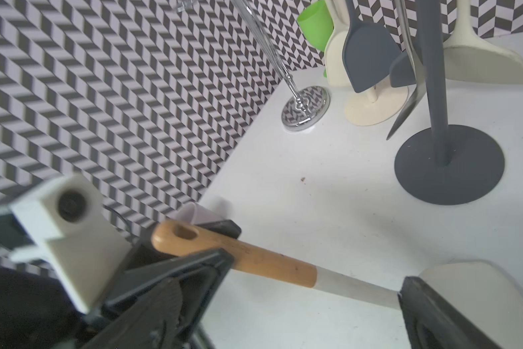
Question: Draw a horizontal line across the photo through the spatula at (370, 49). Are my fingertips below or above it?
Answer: Below

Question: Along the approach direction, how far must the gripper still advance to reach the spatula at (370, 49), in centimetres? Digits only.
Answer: 35.4

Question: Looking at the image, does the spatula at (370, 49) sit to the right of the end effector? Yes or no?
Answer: Yes

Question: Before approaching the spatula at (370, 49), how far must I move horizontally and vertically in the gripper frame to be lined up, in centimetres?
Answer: 15.8 to the right and 6.8 up

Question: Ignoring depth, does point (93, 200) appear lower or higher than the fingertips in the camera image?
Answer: Higher

